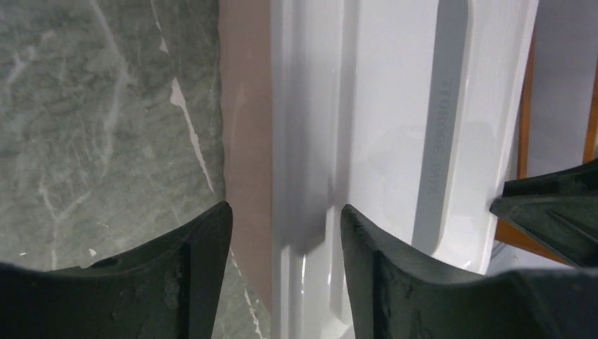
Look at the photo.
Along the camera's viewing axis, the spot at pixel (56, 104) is 20 centimeters out.
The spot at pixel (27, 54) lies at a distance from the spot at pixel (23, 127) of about 5 centimeters.
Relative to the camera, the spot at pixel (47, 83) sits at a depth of 19 centimeters.
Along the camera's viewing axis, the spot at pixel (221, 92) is 26 centimeters out.
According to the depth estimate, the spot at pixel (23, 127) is 19 centimeters from the camera.
